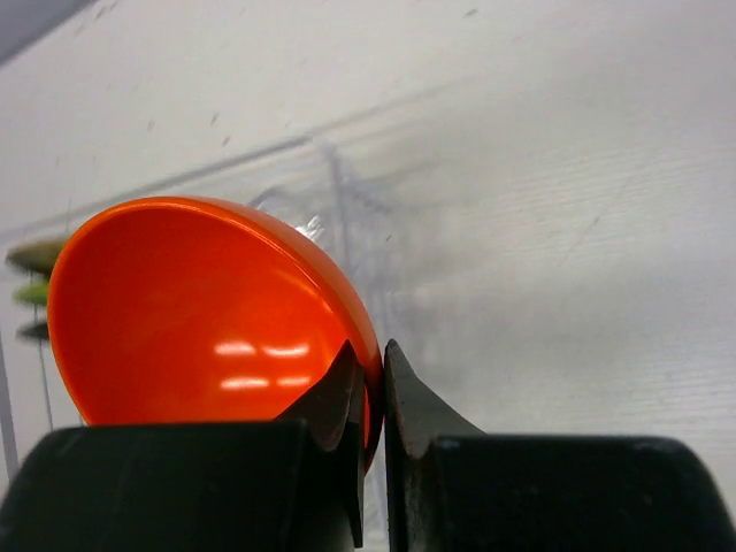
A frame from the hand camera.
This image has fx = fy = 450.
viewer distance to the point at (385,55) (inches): 14.2
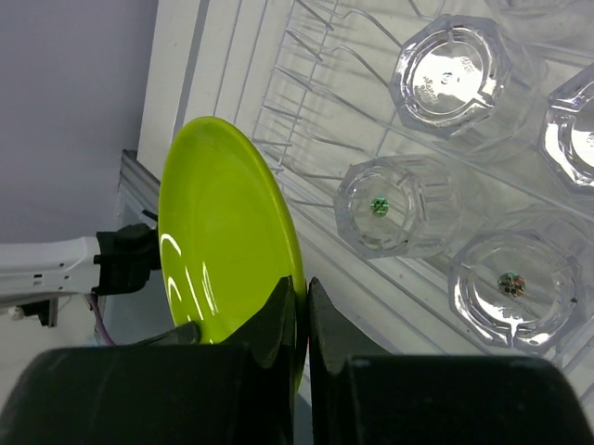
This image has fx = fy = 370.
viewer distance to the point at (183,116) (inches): 23.2
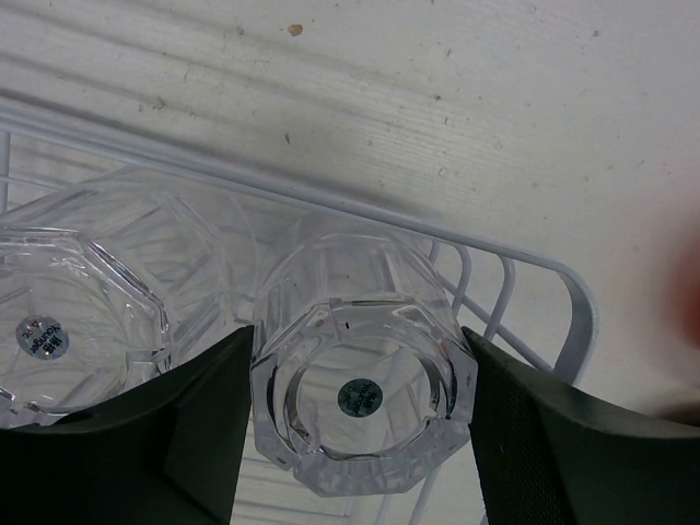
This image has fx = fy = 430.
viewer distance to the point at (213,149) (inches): 7.9
